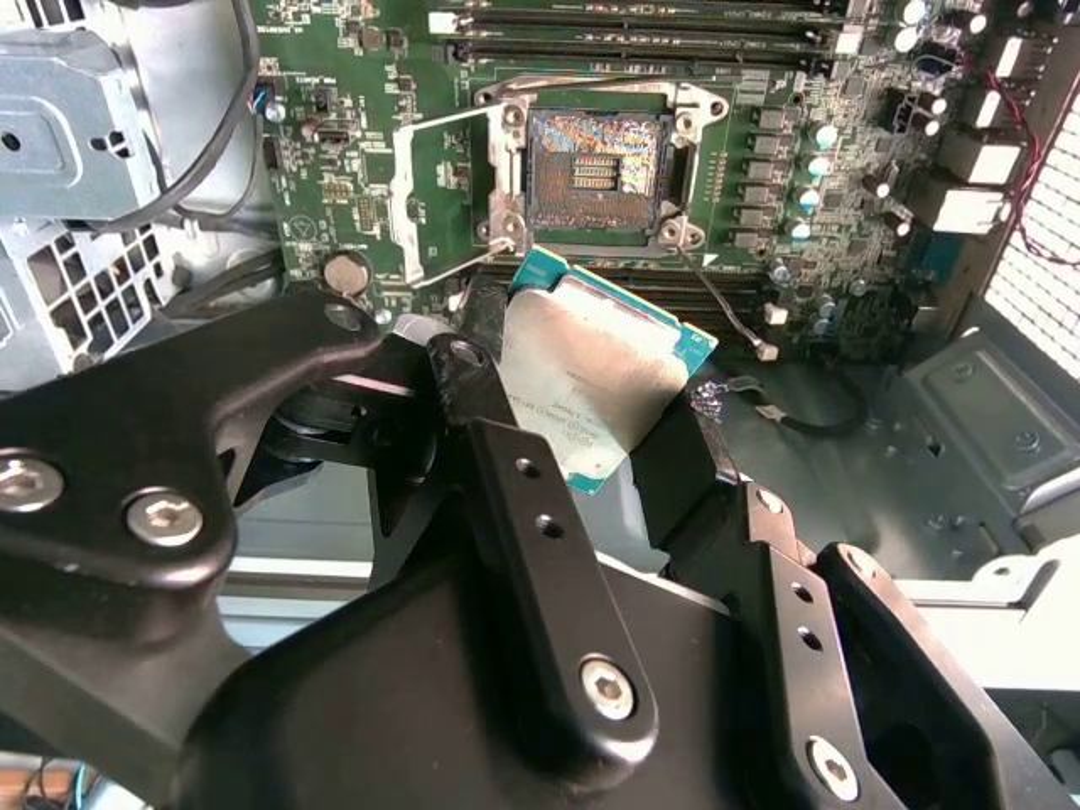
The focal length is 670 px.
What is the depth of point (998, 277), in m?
0.27
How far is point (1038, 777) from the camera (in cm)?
8.1
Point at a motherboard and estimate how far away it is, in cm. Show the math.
Position in the image: (748, 144)
Edge pixels: (274, 180), (1008, 180)
Apparent span = 1008 − 274 = 734 px
True span ≈ 30.2 cm
Distance from the camera = focal length × true span / apparent span = 670 × 30.2 / 734 = 27.6 cm
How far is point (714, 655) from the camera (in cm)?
8.2
